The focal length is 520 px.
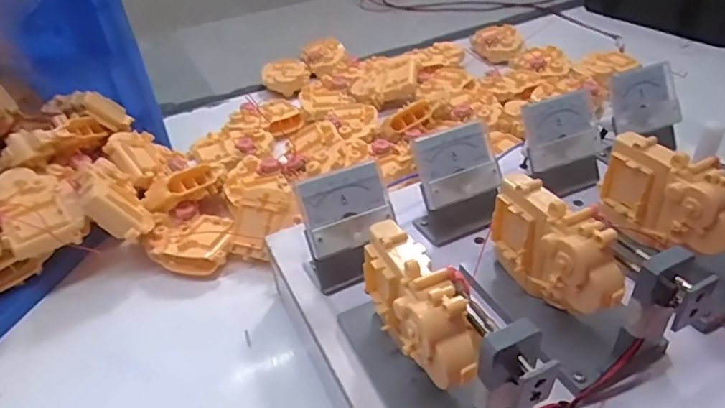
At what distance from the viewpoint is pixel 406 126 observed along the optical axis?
64.1 centimetres

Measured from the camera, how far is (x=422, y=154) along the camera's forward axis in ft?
1.305

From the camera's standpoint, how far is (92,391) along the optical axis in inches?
16.17

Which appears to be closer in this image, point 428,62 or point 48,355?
point 48,355

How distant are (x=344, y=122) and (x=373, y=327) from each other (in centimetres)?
38.2

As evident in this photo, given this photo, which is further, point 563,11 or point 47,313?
point 563,11

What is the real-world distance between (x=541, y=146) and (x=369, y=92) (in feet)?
1.199

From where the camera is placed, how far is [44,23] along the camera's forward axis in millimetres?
574

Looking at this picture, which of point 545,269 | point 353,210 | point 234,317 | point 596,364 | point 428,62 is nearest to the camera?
point 596,364

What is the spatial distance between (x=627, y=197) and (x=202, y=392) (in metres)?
0.348

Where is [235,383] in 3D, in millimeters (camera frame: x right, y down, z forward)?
(-97, 137, 402)

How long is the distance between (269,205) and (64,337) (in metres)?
0.209

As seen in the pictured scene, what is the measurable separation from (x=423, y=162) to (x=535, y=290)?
12.3 cm

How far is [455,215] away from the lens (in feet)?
1.348

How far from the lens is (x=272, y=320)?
450 mm

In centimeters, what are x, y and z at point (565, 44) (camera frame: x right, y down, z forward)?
(39.7, -31.2, 102.6)

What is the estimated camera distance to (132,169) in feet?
1.839

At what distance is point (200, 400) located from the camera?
0.394m

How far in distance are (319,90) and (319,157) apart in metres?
0.194

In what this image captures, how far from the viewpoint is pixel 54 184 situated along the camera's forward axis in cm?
51.1

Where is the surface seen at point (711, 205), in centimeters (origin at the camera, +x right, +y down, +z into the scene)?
(21.3, 0.1, 32.1)

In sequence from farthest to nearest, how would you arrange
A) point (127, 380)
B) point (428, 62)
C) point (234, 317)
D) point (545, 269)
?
point (428, 62) > point (234, 317) > point (127, 380) > point (545, 269)

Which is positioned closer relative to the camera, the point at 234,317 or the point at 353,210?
the point at 353,210
